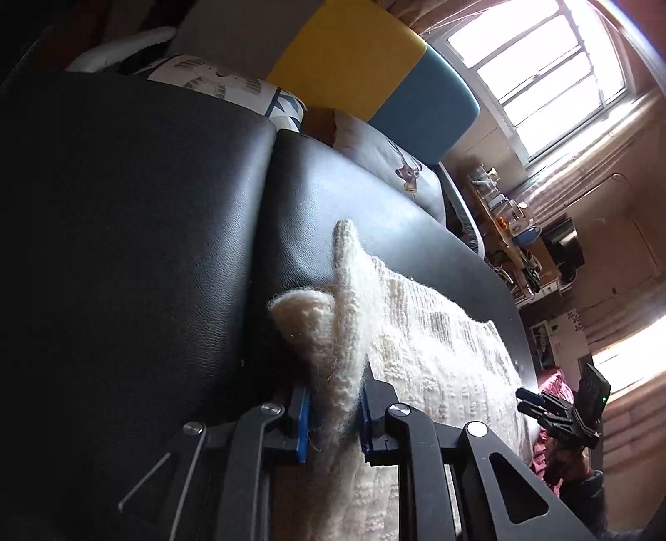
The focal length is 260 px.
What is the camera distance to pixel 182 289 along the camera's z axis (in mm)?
144

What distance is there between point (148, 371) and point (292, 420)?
0.317ft

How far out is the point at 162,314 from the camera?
0.130 metres

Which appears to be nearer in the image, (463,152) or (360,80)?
(360,80)

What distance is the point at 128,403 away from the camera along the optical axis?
9.5cm

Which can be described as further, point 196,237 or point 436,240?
point 436,240

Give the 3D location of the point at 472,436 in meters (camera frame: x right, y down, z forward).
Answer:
(0.043, 0.046, 0.061)

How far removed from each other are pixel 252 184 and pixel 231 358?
162 millimetres

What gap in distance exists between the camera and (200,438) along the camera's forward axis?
2.44 inches

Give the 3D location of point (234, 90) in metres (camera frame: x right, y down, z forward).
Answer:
(-0.224, -0.453, 0.415)

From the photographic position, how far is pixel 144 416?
9.8 centimetres

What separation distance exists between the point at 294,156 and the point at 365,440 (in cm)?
30.5

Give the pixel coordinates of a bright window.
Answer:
(537, 63)

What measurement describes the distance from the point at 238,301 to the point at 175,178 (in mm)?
123

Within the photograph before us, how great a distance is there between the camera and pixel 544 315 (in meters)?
2.045

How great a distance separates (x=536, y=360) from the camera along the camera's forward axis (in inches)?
77.15

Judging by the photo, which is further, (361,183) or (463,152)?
(463,152)

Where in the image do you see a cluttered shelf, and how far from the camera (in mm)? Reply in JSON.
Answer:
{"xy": [512, 233], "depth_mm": 1352}

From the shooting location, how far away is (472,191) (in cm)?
114.8
